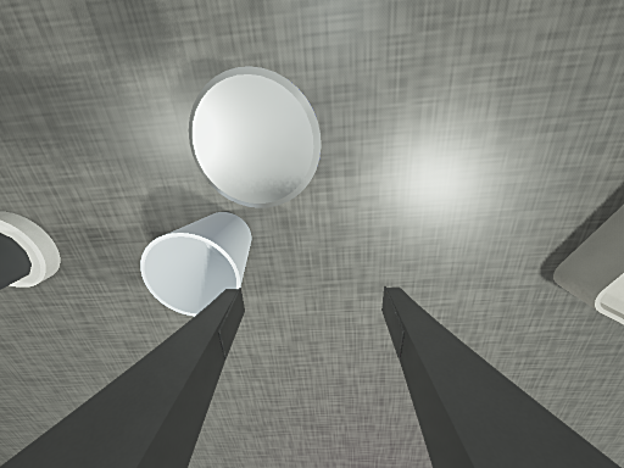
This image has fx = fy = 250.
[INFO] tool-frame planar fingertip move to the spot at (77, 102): left 22 centimetres; up 9 centimetres
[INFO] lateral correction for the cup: left
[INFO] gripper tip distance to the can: 9 centimetres
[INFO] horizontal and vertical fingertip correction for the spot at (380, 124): right 6 centimetres; up 7 centimetres
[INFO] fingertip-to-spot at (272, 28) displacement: left 4 centimetres; up 15 centimetres; forward 16 centimetres
